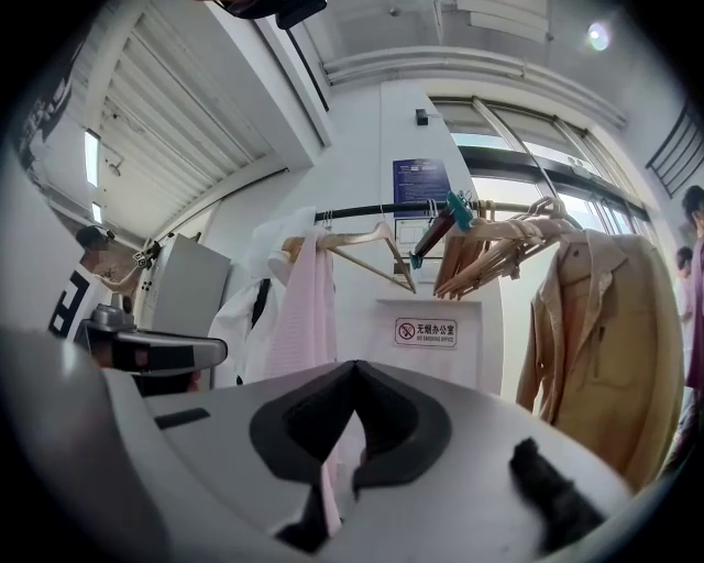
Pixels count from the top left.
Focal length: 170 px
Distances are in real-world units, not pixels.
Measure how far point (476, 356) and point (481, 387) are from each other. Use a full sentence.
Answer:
The straight-line distance between point (476, 356) and point (481, 387) is 12 cm.
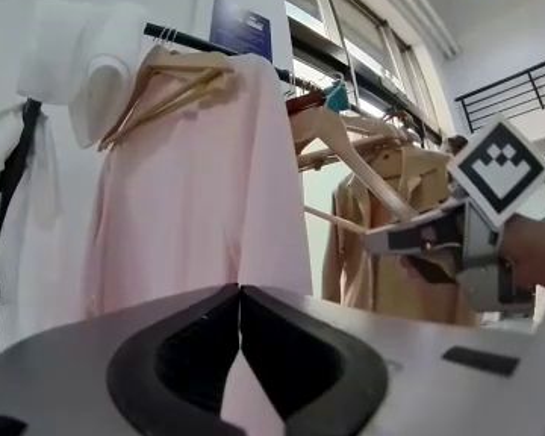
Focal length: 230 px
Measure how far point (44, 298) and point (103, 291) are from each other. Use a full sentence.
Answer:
The straight-line distance between point (44, 298) and point (103, 291) is 18 cm.
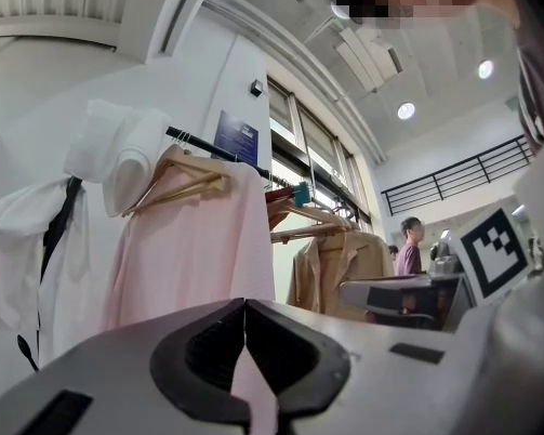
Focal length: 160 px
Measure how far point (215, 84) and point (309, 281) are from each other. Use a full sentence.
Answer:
The straight-line distance between point (215, 84) and point (309, 281) is 150 cm.
